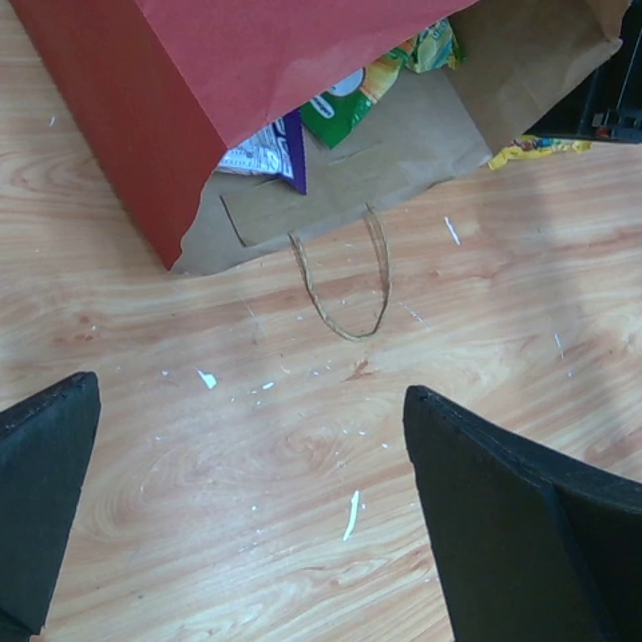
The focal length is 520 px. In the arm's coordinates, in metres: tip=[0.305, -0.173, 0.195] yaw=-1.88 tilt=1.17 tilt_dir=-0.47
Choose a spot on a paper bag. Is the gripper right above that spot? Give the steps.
Paper bag: pixel (165, 80)
Going straight down, the gripper lands at: (138, 428)
Gap right in the picture ≈ -0.025 m, ignoring height (the point only appears right of the landing spot because of the viewpoint)
Gap up in the picture ≈ 0.127 m
Picture right, in the arm's axes = (cos(yaw), sin(yaw)) = (cos(-1.88), sin(-1.88)) = (-0.304, -0.953)
Picture up, in the arm's axes = (-sin(yaw), cos(yaw)) = (0.953, -0.304)
Move = gap right · picture right + gap up · picture up = -0.025 · (-0.304, -0.953) + 0.127 · (0.953, -0.304) = (0.129, -0.015) m
New position = tip + move = (0.305, -0.173) + (0.129, -0.015) = (0.434, -0.188) m
Length of the move = √(0.129² + (-0.015)²) = 0.130 m
Lined up (within 0.02 m)? 0.130 ≥ 0.02, so no
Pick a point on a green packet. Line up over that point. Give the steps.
Green packet: pixel (333, 113)
Going straight down, the gripper lands at: (138, 428)
Gap right in the picture ≈ 0.122 m
Gap up in the picture ≈ 0.242 m
Picture right, in the arm's axes = (cos(yaw), sin(yaw)) = (cos(-1.88), sin(-1.88)) = (-0.304, -0.953)
Picture up, in the arm's axes = (-sin(yaw), cos(yaw)) = (0.953, -0.304)
Move = gap right · picture right + gap up · picture up = 0.122 · (-0.304, -0.953) + 0.242 · (0.953, -0.304) = (0.194, -0.190) m
New position = tip + move = (0.305, -0.173) + (0.194, -0.190) = (0.499, -0.363) m
Length of the move = √(0.194² + (-0.190)²) = 0.272 m
Lined up before the move (within 0.02 m)? 0.272 ≥ 0.02, so no
